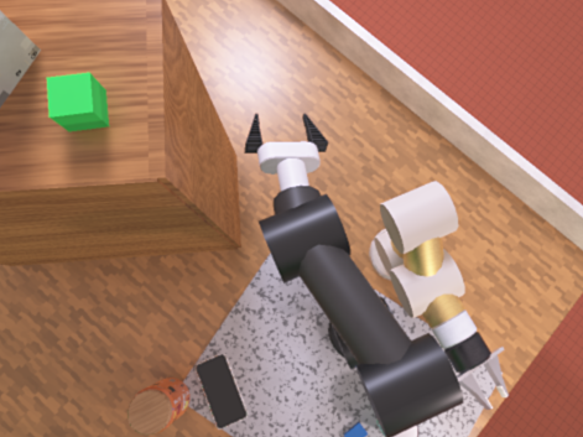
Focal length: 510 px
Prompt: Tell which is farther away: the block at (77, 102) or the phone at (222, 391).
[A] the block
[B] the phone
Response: [B]

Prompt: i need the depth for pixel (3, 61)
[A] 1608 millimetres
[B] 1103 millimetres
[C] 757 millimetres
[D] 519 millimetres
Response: [D]

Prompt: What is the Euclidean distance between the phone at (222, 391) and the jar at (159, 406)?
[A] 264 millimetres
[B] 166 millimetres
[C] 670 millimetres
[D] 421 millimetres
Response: [B]

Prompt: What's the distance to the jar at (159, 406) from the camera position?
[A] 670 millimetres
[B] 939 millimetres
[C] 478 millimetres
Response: [B]

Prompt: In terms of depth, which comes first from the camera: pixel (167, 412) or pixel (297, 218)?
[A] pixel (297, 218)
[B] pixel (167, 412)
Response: [A]

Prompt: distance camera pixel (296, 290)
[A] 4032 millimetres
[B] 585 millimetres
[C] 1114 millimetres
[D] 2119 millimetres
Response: [C]

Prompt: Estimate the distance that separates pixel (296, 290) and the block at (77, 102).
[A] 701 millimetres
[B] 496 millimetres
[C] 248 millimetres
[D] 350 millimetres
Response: [A]

